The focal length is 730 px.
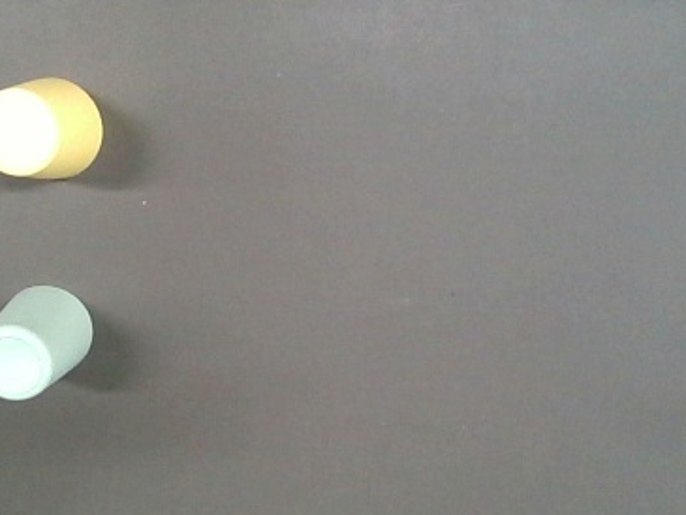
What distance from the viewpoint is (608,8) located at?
22.47 inches

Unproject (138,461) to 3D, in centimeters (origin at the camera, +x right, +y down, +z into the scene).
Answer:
(-17.5, 17.5, 60.1)

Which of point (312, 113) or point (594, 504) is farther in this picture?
point (594, 504)

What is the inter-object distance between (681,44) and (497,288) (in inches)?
8.87

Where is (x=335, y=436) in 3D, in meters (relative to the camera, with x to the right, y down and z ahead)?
(-0.007, 0.153, 0.616)

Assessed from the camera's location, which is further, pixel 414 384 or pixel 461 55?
pixel 414 384

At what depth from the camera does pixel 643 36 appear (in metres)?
0.578

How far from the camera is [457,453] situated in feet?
2.072

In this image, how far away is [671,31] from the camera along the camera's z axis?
0.580m

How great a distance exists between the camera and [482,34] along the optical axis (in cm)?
56.4

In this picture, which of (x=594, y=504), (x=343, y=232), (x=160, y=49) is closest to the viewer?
(x=160, y=49)

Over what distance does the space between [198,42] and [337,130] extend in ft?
0.405

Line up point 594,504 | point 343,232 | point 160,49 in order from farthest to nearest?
point 594,504 > point 343,232 > point 160,49

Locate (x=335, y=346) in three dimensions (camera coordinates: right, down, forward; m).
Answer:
(-0.007, 0.074, 0.600)

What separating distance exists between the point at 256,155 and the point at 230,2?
0.113 meters

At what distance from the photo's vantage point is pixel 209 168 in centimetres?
55.9

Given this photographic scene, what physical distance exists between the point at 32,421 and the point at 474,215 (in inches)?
15.83

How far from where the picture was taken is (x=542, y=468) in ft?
2.109

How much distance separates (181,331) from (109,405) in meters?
0.090

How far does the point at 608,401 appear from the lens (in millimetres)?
637

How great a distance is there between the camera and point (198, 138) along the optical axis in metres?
0.554

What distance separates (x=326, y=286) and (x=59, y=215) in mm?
219
